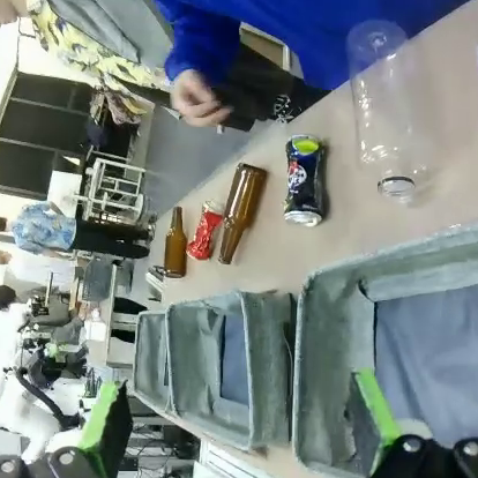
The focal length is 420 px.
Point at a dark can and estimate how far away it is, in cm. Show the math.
Location: (303, 183)
Endpoints: (305, 135), (305, 225)
Size in pixels = 225 − 135 = 90 px
Physical size ≈ 13.2 cm
Distance = focal length × physical size / size in pixels = 420 × 13.2 / 90 = 61.6 cm
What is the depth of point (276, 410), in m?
0.52
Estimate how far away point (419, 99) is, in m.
0.43
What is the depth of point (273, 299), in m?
0.56
